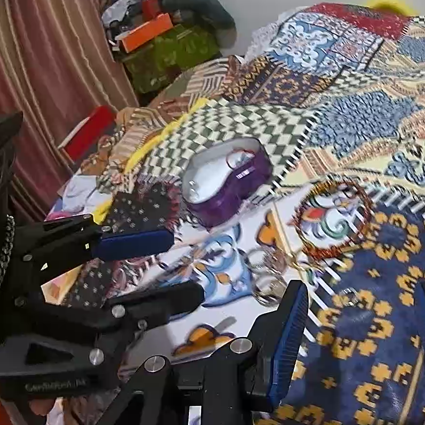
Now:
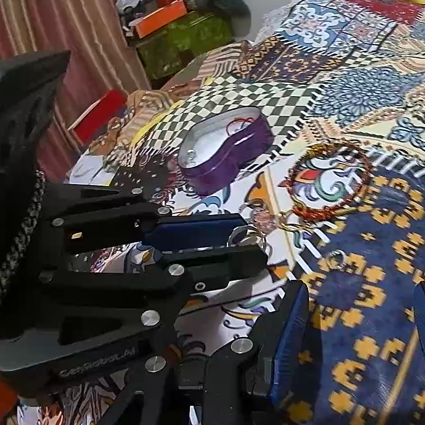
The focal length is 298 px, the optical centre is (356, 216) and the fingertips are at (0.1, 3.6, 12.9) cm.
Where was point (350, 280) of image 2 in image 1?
[362, 314]
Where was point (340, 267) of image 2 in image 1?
[352, 304]
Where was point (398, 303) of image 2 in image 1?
[404, 333]
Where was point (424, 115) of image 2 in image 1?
[418, 148]
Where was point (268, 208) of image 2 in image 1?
[280, 247]
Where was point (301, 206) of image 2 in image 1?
[310, 245]
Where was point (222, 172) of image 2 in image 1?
[227, 206]
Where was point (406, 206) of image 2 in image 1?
[405, 241]
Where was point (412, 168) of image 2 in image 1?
[409, 203]
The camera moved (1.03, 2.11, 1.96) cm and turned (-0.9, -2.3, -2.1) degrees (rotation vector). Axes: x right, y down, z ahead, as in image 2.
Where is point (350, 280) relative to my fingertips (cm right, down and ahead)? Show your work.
Same point in image 1: (362, 314)
Lens distortion: too large to triangulate
Depth ≈ 13.7 cm
Right of the camera = (x - centre x) * depth / focal length = (350 - 356) * 13.7 / 298 = -0.3 cm
Down from the camera = (y - centre y) * depth / focal length = (280 - 216) * 13.7 / 298 = 2.9 cm
From the fingertips = (right, down, depth) - fingertips = (-0.3, 2.9, 13.7) - (0.1, 3.6, 12.9) = (-0.4, -0.7, 0.8) cm
Between the fingers? maybe
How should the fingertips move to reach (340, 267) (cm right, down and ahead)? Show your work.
Same point in image 1: (352, 304)
Lens distortion: small
With the camera's turn undone = (352, 304) rotated by (0.9, 2.3, 2.1) degrees = (361, 299)
Disparity in y = 299 - 267 = 32 px
Pixels from centre = 299 - 216 = 83 px
Depth = (focal length * move down - pixels from centre * move ahead) / disparity = (298 * 2.11 - 83 * 1.96) / 32 = (628.78 - 162.68) / 32 = 466.1 / 32 = 14.6 cm
Right of the camera = (x - centre x) * depth / focal length = (340 - 356) * 14.6 / 298 = -0.8 cm
Down from the camera = (y - centre y) * depth / focal length = (267 - 216) * 14.6 / 298 = 2.5 cm
From the fingertips = (right, down, depth) - fingertips = (-0.8, 2.5, 14.6) - (0.1, 3.6, 12.9) = (-0.9, -1.1, 1.7) cm
Between the fingers? no
